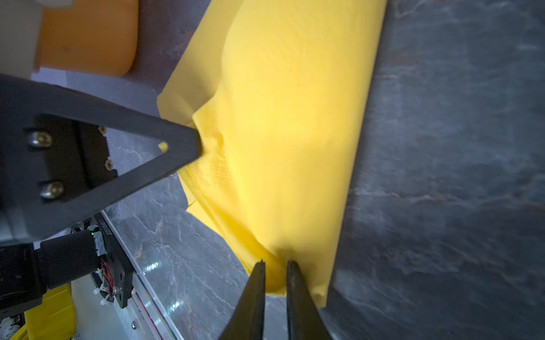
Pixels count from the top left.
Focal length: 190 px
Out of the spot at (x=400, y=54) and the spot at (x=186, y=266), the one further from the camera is the spot at (x=186, y=266).
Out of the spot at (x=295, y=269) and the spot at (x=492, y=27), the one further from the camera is the spot at (x=295, y=269).
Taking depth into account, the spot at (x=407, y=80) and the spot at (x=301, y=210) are 6.1 cm apart.
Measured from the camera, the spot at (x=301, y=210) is 8.5 cm away.
